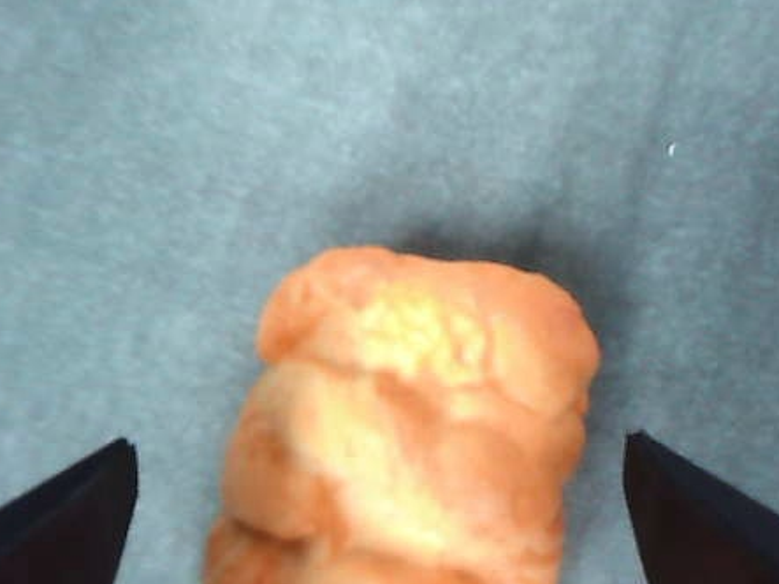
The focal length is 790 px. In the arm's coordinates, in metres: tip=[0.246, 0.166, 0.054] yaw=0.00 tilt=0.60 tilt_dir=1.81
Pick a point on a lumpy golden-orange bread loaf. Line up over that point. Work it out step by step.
Lumpy golden-orange bread loaf: pixel (403, 475)
Where the gripper would land: (386, 462)
Offset right in the image ≈ 0.004 m
Offset up in the image ≈ -0.001 m
Image right, in the arm's axes = (cos(yaw), sin(yaw)) = (cos(0.00), sin(0.00)) = (1.000, 0.000)
Image up, in the arm's axes = (-sin(yaw), cos(yaw)) = (0.000, 1.000)
Move = offset right × image right + offset up × image up = 0.004 × (1.000, 0.000) + (-0.001) × (0.000, 1.000) = (0.004, -0.001) m
New position = tip + move = (0.246, 0.166) + (0.004, -0.001) = (0.250, 0.165) m
Distance to move = √(0.004² + (-0.001)²) = 0.004 m
Lined up already (within 0.02 m)? 0.004 < 0.02, so yes
